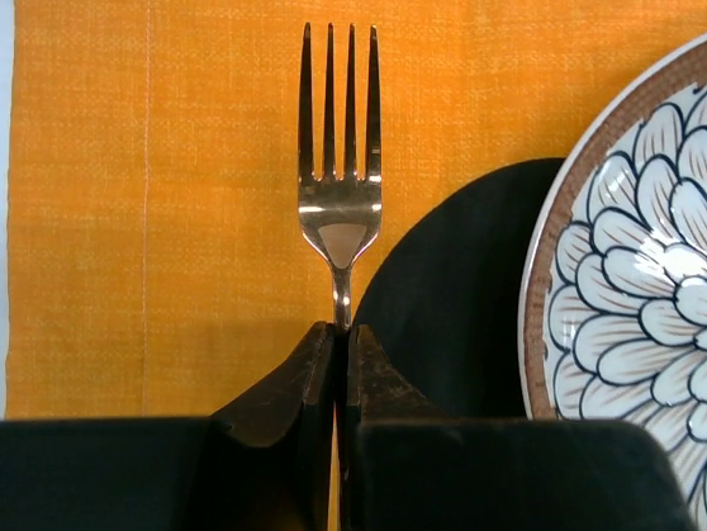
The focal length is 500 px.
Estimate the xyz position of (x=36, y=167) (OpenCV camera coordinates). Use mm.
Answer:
(-111, -34, 175)

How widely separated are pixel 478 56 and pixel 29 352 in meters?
0.19

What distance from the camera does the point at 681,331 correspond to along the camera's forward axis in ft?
0.57

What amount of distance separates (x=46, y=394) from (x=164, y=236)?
0.07 meters

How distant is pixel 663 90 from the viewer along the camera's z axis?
15.3cm

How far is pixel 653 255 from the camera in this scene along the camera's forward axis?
0.571ft

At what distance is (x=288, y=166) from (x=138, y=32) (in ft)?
0.23

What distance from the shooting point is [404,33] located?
0.585 feet

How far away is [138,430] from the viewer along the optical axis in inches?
1.33

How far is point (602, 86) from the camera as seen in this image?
0.586 feet

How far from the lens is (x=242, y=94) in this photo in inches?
6.96

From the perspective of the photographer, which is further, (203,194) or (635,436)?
(203,194)

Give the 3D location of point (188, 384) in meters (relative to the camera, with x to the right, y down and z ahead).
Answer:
(-0.058, 0.042, 0.173)

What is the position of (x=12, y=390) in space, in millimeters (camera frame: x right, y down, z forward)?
(-119, 44, 173)

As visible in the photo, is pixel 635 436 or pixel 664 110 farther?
pixel 664 110

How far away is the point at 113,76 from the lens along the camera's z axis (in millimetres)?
176

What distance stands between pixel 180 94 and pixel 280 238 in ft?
0.20

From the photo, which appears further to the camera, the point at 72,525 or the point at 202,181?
the point at 202,181

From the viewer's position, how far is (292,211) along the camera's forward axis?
17.7 centimetres

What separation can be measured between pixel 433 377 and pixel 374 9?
0.13m

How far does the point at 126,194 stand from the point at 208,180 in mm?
29
